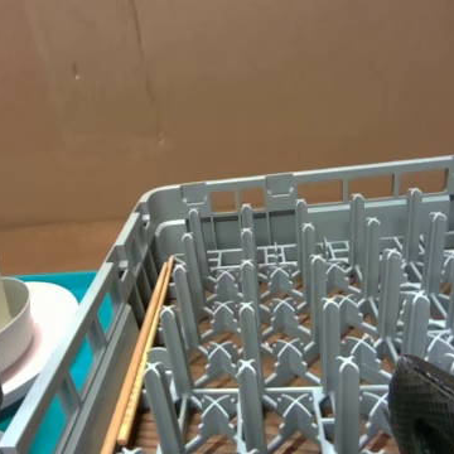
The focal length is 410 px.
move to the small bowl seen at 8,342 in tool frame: 163 mm to the left, 169 mm down, 207 mm forward
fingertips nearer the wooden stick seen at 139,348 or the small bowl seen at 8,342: The wooden stick
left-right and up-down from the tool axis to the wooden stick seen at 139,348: 46 mm to the left, 162 mm down
